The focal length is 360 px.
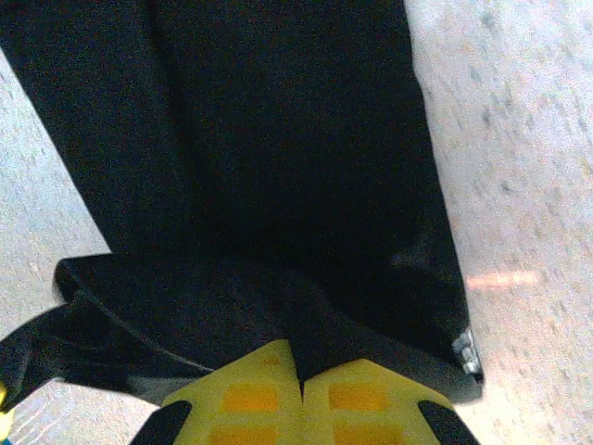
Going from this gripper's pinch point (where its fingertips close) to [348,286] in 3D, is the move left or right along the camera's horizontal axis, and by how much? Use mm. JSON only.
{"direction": "right", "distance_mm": 27}

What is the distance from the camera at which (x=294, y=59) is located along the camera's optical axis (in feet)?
0.533

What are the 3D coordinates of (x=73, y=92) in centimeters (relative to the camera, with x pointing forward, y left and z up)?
(22.0, 13.8, 8.2)

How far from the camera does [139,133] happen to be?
21.6 centimetres

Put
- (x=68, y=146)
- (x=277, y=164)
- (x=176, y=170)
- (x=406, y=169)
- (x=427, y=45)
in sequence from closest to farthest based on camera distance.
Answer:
(x=427, y=45) < (x=406, y=169) < (x=277, y=164) < (x=176, y=170) < (x=68, y=146)

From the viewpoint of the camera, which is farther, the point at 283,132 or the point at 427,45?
the point at 283,132

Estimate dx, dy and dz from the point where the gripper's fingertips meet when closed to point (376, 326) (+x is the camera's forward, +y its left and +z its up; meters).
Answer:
(0.104, -0.042, -0.020)

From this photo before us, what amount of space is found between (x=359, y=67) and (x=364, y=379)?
5.11 inches

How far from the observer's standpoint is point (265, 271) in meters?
0.203

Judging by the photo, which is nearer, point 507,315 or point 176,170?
point 507,315

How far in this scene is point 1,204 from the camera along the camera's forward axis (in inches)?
11.94

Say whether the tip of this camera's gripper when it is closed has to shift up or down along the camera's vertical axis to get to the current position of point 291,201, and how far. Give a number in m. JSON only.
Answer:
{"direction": "up", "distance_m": 0.048}

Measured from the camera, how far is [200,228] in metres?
0.227

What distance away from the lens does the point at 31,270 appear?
0.329 m

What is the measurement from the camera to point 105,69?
0.673 ft

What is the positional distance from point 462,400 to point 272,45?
215mm

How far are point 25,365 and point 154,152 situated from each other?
131 mm

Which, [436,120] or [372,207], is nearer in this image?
[436,120]

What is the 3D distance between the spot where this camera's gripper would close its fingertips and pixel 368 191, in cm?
10.5

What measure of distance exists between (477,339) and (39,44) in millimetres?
303

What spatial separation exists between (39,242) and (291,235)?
23.9 centimetres

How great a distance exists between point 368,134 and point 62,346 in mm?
195

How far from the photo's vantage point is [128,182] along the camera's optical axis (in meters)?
0.236

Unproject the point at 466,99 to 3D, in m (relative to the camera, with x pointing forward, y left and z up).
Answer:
(0.149, -0.070, 0.052)

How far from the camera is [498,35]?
0.136 m

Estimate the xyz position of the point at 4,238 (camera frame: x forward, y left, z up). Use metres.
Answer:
(0.323, 0.265, -0.011)

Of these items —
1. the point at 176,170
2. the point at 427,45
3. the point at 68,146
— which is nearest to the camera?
the point at 427,45
